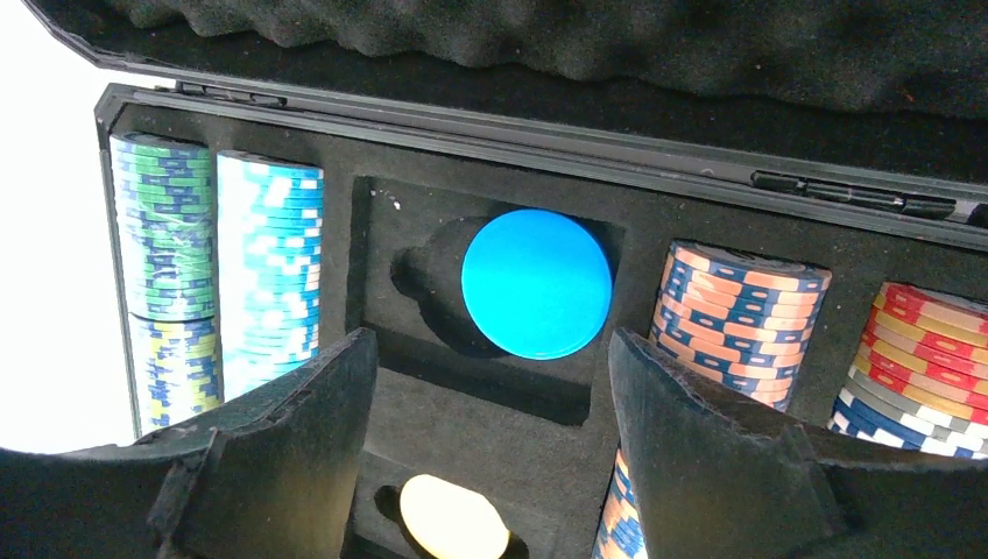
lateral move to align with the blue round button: Right 14 mm
